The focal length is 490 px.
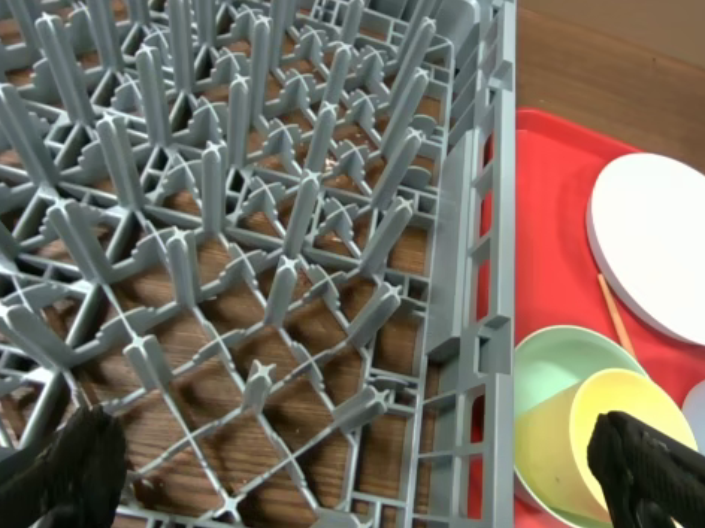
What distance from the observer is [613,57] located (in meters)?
0.537

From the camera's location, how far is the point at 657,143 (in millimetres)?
489

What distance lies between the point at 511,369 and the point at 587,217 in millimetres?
229

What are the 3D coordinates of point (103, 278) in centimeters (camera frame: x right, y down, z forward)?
(-14.2, 0.8, 27.9)

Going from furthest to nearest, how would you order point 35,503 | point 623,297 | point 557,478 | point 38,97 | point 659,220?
point 659,220
point 623,297
point 38,97
point 557,478
point 35,503

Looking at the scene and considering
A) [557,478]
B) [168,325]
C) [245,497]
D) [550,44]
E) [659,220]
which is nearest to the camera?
[557,478]

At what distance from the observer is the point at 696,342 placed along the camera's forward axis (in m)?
0.376

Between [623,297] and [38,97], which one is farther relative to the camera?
[623,297]

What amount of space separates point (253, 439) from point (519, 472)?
0.150m

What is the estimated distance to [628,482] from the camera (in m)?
0.082

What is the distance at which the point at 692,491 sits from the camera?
66 millimetres

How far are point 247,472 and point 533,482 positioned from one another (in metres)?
0.156

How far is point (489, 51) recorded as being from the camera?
0.357 m

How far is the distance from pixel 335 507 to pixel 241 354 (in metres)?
0.103

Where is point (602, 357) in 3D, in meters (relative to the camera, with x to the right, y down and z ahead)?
(0.163, 0.061, 0.312)

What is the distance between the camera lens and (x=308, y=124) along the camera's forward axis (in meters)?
0.377

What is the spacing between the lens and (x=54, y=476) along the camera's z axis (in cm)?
7.5

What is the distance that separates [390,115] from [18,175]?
262 mm

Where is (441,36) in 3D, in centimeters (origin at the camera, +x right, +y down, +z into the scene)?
(8.3, -21.1, 44.8)

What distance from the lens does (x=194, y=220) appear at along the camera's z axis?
1.030ft

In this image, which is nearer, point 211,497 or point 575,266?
point 211,497

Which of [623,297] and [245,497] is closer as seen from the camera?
[245,497]

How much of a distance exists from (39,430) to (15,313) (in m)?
0.087
